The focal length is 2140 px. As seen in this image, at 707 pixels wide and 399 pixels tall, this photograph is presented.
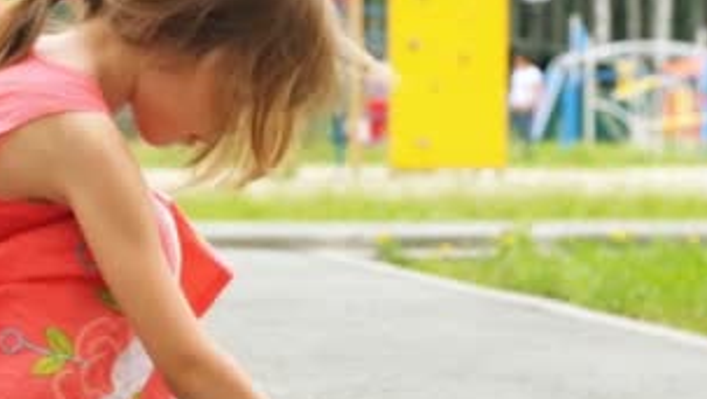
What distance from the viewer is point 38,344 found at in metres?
3.07

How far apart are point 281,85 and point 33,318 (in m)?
0.49

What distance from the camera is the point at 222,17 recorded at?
3.07 metres

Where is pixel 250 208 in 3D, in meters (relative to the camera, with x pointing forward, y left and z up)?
(15.53, 0.74, -0.07)

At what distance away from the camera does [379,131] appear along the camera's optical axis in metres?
34.6

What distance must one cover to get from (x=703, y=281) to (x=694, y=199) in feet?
25.2

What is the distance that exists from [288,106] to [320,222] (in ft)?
36.4

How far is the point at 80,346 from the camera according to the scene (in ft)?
10.1

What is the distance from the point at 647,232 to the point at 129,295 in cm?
1009

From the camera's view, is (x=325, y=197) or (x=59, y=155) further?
(x=325, y=197)

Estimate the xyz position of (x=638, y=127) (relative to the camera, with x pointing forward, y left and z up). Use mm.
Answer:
(35441, -4658, 1181)

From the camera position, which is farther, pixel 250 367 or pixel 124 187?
pixel 250 367

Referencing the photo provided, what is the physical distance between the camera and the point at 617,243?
39.9 feet

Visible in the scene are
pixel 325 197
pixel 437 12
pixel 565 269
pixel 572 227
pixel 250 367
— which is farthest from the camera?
pixel 437 12

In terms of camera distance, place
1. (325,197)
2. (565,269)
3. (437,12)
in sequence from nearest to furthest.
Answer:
(565,269) → (325,197) → (437,12)

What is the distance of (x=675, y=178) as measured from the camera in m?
21.3

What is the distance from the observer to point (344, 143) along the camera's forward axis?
1213 inches

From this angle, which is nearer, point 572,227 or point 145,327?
point 145,327

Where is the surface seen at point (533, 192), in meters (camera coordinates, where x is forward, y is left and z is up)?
(17.55, -1.46, 0.06)

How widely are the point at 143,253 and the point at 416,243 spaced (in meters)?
10.0

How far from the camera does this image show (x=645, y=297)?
27.2 feet

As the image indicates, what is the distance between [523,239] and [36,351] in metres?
7.77

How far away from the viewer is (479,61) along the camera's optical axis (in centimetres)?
2211
